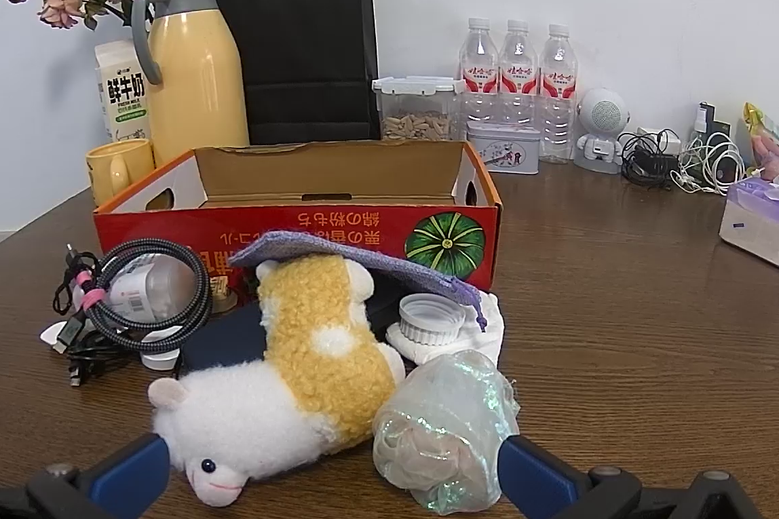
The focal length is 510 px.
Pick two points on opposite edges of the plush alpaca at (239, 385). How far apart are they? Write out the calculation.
Actual span ≈ 11.2 cm
Edge pixels: (153, 426), (368, 326)
Span in pixels = √((368 - 153)² + (426 - 326)²) = 237 px
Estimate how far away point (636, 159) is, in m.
0.678
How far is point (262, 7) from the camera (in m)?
0.647
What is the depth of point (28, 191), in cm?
102.6
